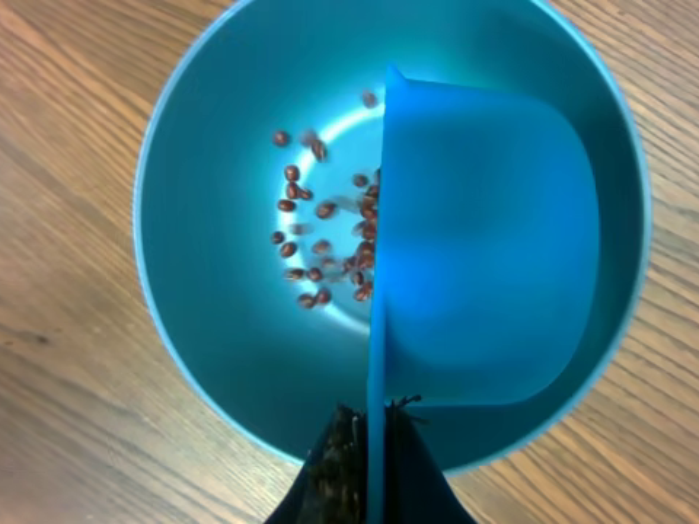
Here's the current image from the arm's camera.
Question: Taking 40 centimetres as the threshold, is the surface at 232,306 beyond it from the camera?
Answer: No.

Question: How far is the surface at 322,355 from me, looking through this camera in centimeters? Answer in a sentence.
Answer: It's 21.0 centimetres away.

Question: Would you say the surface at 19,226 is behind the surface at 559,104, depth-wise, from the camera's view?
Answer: Yes.

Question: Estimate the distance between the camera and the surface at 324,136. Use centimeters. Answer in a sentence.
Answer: It's roughly 21.4 centimetres from the lens.

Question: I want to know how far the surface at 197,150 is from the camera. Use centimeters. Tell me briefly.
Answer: 18.5 centimetres, roughly.

